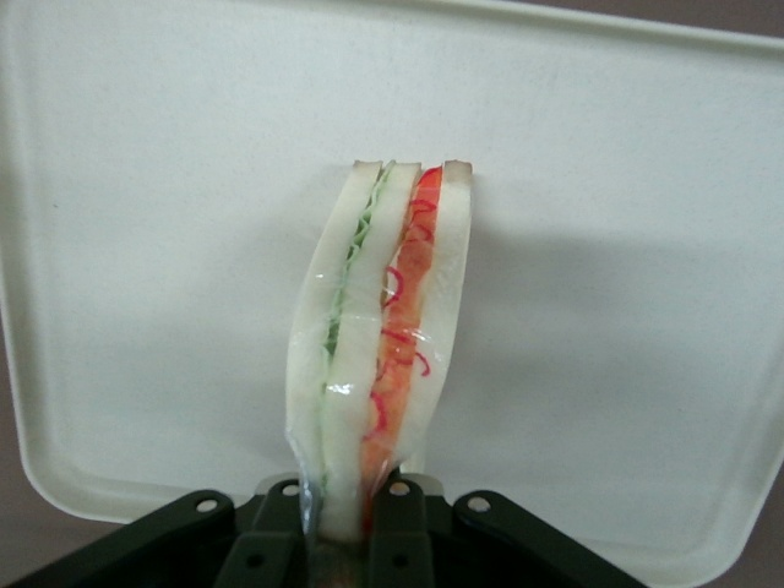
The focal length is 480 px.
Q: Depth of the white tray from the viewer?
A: 0.209 m
